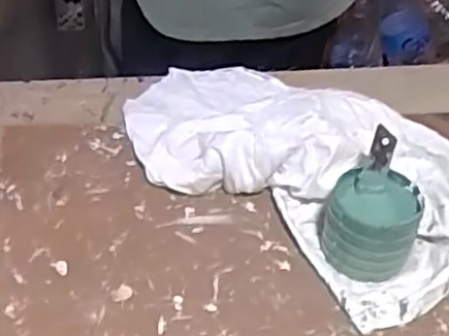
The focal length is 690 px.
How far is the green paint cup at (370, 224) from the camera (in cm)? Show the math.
Edge pixels: (370, 169), (370, 282)
Physical span ≈ 8.6 cm
Span in the image = 282 - 169 = 113 px
Distance from the camera = focal length × physical span / span in the image = 690 × 8.6 / 113 = 52.5 cm
